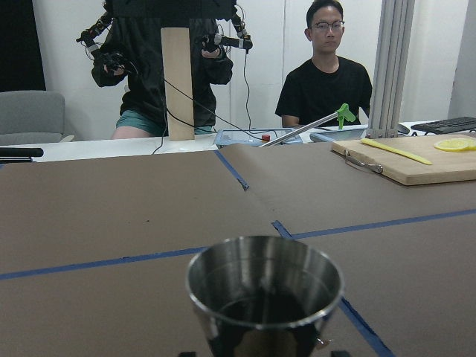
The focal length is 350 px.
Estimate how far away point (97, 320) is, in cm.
25.5
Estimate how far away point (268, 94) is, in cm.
272.3
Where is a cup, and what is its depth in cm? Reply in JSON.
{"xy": [265, 294], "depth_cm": 16.1}
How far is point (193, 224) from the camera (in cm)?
40.3
